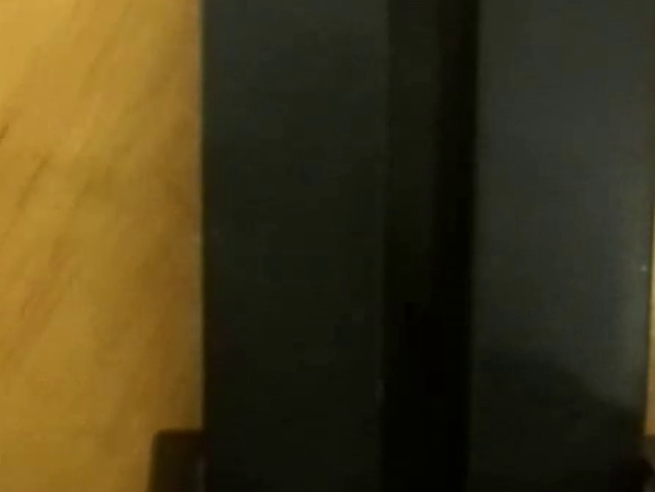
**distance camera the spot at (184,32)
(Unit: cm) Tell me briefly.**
From the viewpoint of this photo, the spot at (184,32) is 16.2cm away.

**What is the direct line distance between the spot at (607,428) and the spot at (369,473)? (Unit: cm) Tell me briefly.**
Straight-line distance, the spot at (607,428) to the spot at (369,473): 3.5cm.

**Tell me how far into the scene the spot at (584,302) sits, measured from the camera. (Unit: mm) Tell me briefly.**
The spot at (584,302) sits 156mm from the camera.

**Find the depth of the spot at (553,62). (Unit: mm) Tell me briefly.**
The distance between the lens and the spot at (553,62) is 153mm.

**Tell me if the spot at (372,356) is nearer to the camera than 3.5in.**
nope

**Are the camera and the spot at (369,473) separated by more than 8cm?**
yep

